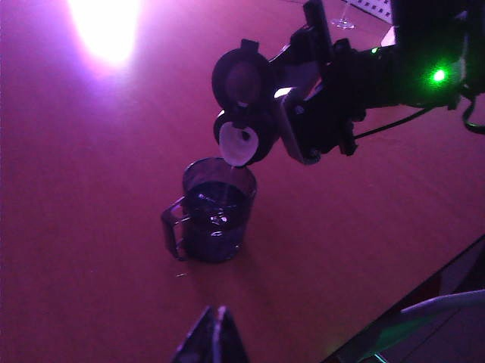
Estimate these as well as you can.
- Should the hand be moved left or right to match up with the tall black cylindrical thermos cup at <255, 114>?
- Right.
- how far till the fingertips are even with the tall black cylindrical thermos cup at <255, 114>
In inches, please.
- Roughly 9.7 inches.
